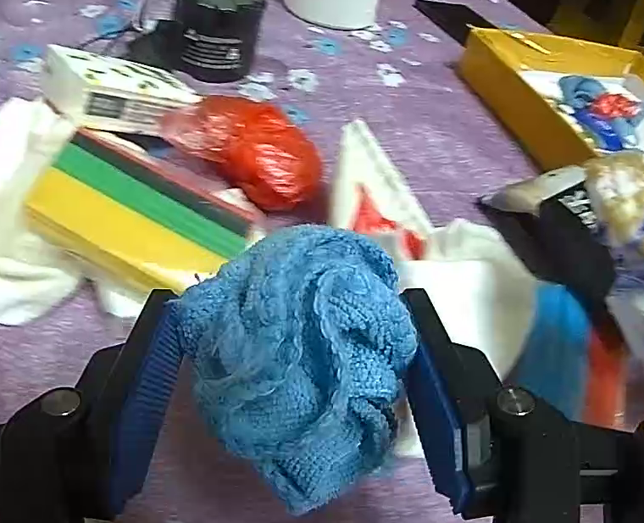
Q1. Which has more distance from the camera: pixel [199, 154] or pixel [276, 258]?
a. pixel [199, 154]
b. pixel [276, 258]
A1. a

Q2. Is the gap between the camera and pixel [623, 252] smaller than 50 mm?
a. No
b. Yes
A2. a

Q3. Camera-to-pixel [210, 440] range?
a. 435 mm
b. 220 mm
c. 310 mm
d. 157 mm
A3. d

Q4. Give me the depth of pixel [52, 233].
a. 158 mm
b. 101 mm
A4. a

Q5. What's the distance to pixel [19, 445] from the camera position?
a. 33 mm
b. 17 mm
c. 9 mm
d. 64 mm
A5. d

Q6. How far does pixel [210, 440] sit from pixel [52, 233]?
a. 85 mm
b. 43 mm
c. 22 mm
d. 11 mm
A6. a

Q7. Tell me how far into the scene pixel [584, 0] sits, measured from the camera.
a. 982 mm
b. 1873 mm
c. 3570 mm
A7. b

